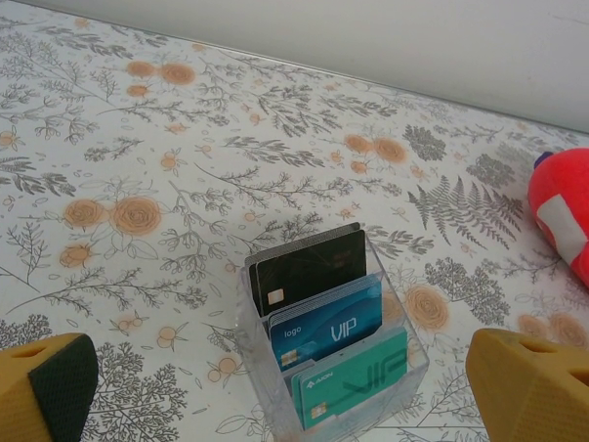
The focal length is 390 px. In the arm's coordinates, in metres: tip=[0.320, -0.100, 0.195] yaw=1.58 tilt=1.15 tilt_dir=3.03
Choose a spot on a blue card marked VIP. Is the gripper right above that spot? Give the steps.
Blue card marked VIP: at (330, 330)
Going straight down, the gripper lands: below the image
Error right in the image ≈ 0.070 m
Error up in the image ≈ 0.065 m
Image right, in the arm's axes = (cos(yaw), sin(yaw)) = (cos(1.58), sin(1.58)) = (-0.009, 1.000)
Image up, in the arm's axes = (-sin(yaw), cos(yaw)) = (-1.000, -0.009)
Move = error right × image right + error up × image up = 0.070 × (-0.009, 1.000) + 0.065 × (-1.000, -0.009) = (-0.066, 0.069) m
New position = tip + move = (0.320, -0.100) + (-0.066, 0.069) = (0.254, -0.031) m
Length of the move = √((-0.066)² + 0.069²) = 0.095 m
Lined up (within 0.02 m)? 0.095 ≥ 0.02, so no
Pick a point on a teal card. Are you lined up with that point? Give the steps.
Teal card: at (350, 388)
Going straight down, the gripper lands: below the image
Error right in the image ≈ 0.084 m
Error up in the image ≈ 0.034 m
Image right, in the arm's axes = (cos(yaw), sin(yaw)) = (cos(1.58), sin(1.58)) = (-0.009, 1.000)
Image up, in the arm's axes = (-sin(yaw), cos(yaw)) = (-1.000, -0.009)
Move = error right × image right + error up × image up = 0.084 × (-0.009, 1.000) + 0.034 × (-1.000, -0.009) = (-0.035, 0.084) m
New position = tip + move = (0.320, -0.100) + (-0.035, 0.084) = (0.285, -0.016) m
Length of the move = √((-0.035)² + 0.084²) = 0.091 m
Lined up (within 0.02 m)? 0.091 ≥ 0.02, so no
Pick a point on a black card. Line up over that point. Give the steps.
Black card: at (312, 266)
Going straight down, the gripper lands: below the image
Error right in the image ≈ 0.053 m
Error up in the image ≈ 0.101 m
Image right, in the arm's axes = (cos(yaw), sin(yaw)) = (cos(1.58), sin(1.58)) = (-0.009, 1.000)
Image up, in the arm's axes = (-sin(yaw), cos(yaw)) = (-1.000, -0.009)
Move = error right × image right + error up × image up = 0.053 × (-0.009, 1.000) + 0.101 × (-1.000, -0.009) = (-0.101, 0.052) m
New position = tip + move = (0.320, -0.100) + (-0.101, 0.052) = (0.219, -0.048) m
Length of the move = √((-0.101)² + 0.052²) = 0.114 m
Already lined up (within 0.02 m)? 0.114 ≥ 0.02, so no
